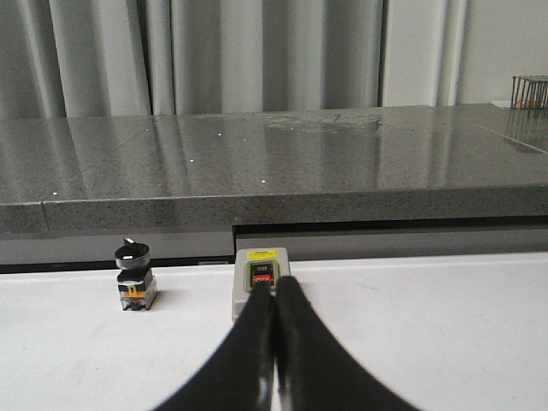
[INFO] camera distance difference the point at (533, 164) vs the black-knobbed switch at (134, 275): 15.6 cm
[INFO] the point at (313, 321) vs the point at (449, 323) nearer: the point at (313, 321)
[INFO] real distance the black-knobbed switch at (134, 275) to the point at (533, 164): 54.9 cm
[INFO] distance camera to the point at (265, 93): 110.4 cm
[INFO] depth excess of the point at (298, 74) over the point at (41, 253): 58.4 cm
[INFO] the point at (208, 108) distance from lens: 113.4 cm
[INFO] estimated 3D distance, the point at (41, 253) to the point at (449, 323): 48.7 cm
